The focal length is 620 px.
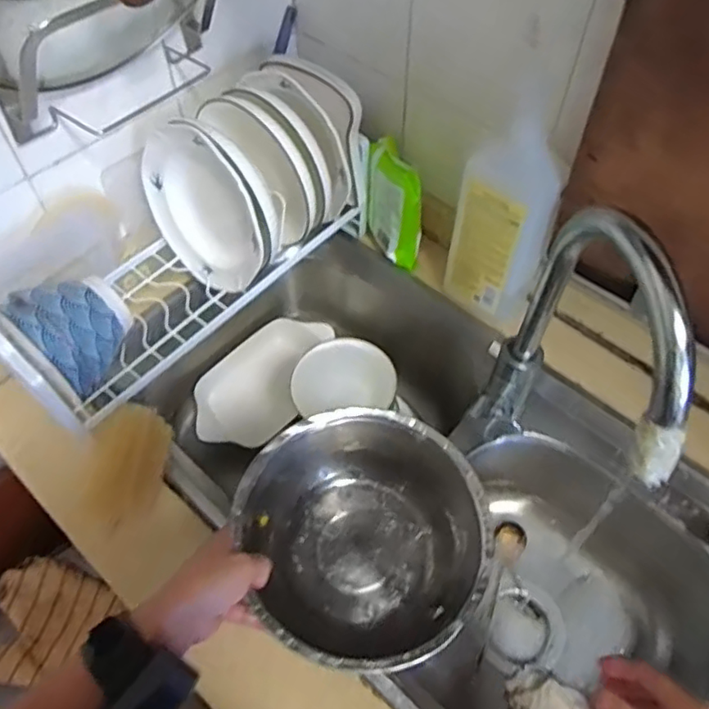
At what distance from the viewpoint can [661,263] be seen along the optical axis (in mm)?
396

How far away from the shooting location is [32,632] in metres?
0.714

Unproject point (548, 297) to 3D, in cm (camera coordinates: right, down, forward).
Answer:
(17.2, -5.1, 54.9)

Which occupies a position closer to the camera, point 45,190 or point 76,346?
point 76,346

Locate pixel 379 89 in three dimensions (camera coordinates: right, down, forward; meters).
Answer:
(0.031, -0.330, 0.770)

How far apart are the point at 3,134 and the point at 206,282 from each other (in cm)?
25.5

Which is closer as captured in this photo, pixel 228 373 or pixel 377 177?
pixel 377 177

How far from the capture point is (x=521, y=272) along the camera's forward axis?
69.6 cm

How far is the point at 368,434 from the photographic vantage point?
0.559m

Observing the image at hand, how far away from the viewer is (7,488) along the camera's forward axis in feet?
2.326

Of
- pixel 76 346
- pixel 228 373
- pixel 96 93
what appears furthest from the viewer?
pixel 228 373

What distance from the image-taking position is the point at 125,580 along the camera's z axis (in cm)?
61.8

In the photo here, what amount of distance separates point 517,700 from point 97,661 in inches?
18.56

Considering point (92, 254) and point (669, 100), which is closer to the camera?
point (669, 100)

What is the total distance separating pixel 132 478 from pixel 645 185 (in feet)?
1.840

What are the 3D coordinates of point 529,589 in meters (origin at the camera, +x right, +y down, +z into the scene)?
(0.213, 0.286, 0.752)

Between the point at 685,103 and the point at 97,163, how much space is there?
1.936 feet

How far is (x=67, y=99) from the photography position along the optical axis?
63.4cm

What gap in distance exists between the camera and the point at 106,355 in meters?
0.624

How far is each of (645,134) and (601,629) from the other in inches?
21.28

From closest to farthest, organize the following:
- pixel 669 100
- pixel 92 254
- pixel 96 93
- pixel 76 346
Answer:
pixel 669 100, pixel 76 346, pixel 96 93, pixel 92 254

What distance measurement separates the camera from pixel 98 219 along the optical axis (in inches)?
27.78

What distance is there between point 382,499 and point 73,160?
0.493 meters
